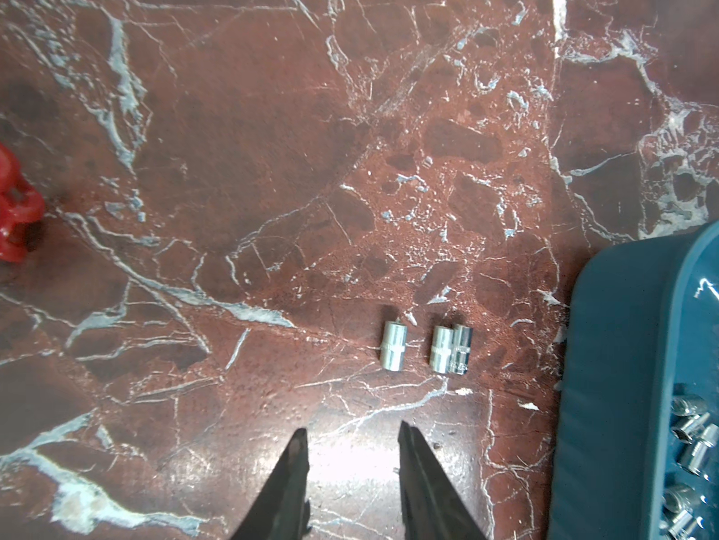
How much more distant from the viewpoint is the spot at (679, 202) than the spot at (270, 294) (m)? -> 0.068
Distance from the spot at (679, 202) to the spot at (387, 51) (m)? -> 0.240
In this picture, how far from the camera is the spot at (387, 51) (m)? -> 0.174
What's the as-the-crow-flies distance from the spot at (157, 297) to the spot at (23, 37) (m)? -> 0.123
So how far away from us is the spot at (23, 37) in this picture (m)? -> 0.134
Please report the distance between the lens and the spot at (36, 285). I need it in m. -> 0.136
